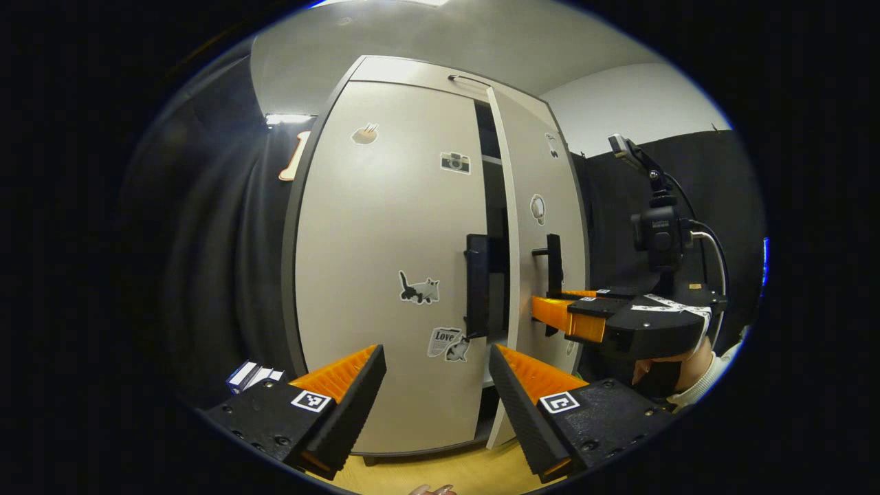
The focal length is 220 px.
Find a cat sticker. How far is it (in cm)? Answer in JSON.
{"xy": [420, 293], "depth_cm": 26.7}
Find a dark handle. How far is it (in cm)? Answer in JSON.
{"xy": [478, 239], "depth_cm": 26.1}
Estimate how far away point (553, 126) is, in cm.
42.1
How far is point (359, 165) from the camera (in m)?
0.254
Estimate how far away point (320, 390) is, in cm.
7.5
